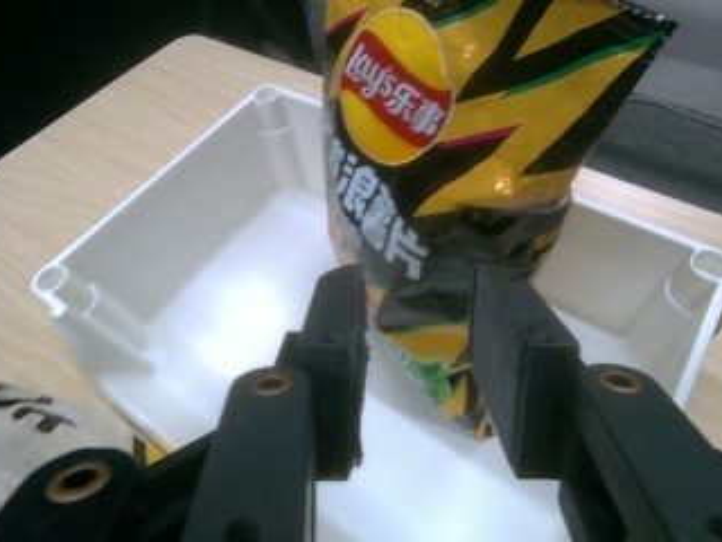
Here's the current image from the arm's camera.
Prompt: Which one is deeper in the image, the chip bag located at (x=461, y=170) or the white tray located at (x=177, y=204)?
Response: white tray

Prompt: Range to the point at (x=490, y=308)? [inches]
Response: 3.6

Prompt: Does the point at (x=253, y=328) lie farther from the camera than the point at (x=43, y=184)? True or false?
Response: false

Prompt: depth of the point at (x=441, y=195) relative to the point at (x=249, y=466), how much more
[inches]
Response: 4.3

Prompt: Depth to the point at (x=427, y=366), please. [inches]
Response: 9.0

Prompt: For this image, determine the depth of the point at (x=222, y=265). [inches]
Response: 13.7

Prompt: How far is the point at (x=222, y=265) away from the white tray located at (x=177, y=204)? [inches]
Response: 2.2

